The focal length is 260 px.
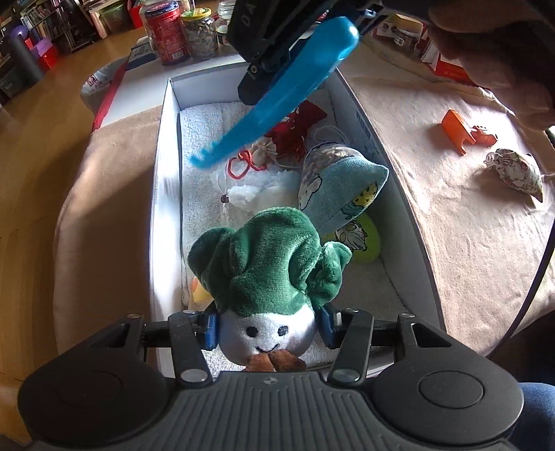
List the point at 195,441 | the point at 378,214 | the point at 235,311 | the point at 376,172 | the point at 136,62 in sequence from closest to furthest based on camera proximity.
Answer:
1. the point at 195,441
2. the point at 235,311
3. the point at 376,172
4. the point at 378,214
5. the point at 136,62

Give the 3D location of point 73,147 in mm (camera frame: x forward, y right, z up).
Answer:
(765, -794, 360)

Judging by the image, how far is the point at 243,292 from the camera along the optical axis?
0.11 meters

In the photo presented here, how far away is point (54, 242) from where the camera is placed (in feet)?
1.05

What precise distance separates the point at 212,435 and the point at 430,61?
643mm

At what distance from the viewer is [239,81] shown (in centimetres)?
28.1

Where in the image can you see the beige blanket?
(451, 194)

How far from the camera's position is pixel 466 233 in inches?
11.54

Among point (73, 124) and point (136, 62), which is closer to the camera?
point (136, 62)

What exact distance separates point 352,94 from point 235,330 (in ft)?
0.81

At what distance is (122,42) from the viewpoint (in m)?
1.09

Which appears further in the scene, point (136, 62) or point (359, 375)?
point (136, 62)

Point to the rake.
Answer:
[295, 83]

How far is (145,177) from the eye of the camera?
34.3 cm

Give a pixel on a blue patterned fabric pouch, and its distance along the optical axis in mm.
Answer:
(341, 187), 186 mm

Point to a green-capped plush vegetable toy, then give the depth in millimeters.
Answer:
[266,264], 114 millimeters

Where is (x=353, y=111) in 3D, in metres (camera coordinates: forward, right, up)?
(0.240, 0.084, 0.132)

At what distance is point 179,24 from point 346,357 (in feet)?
2.04

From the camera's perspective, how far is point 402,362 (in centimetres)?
6.1

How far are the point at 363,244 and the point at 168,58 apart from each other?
1.878ft

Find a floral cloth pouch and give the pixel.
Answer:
(517, 170)

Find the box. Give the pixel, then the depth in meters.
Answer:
(162, 194), 0.225 meters

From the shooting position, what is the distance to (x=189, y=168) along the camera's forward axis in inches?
11.25
